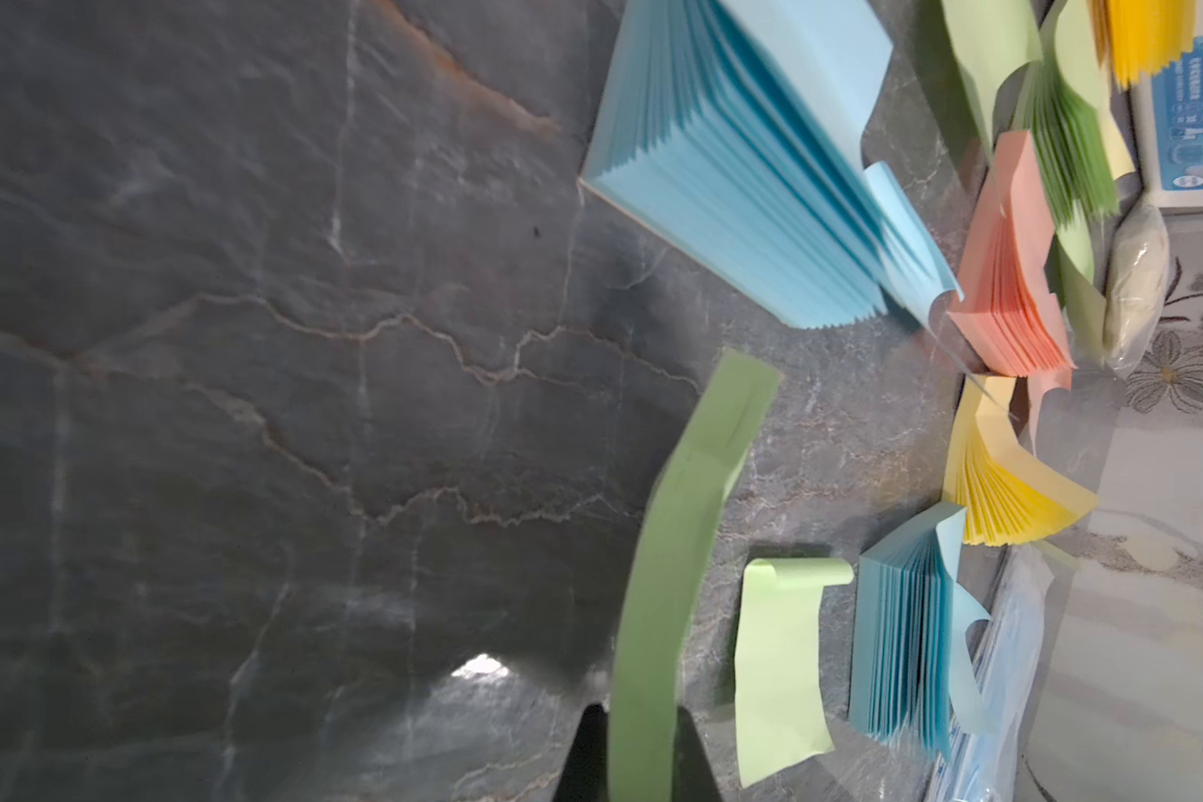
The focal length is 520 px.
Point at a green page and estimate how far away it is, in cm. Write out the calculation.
Location: (777, 681)
Edge pixels: (775, 772), (800, 558)
Apparent size = sqrt((800 - 775)**2 + (772 - 558)**2) = 215 px
Actual size ~ 7.3 cm
Distance = focal length * actual size / apparent size = 520 * 7.3 / 215 = 17.7 cm
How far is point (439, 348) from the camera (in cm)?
8.6
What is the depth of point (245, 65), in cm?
6.5
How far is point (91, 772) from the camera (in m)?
0.07
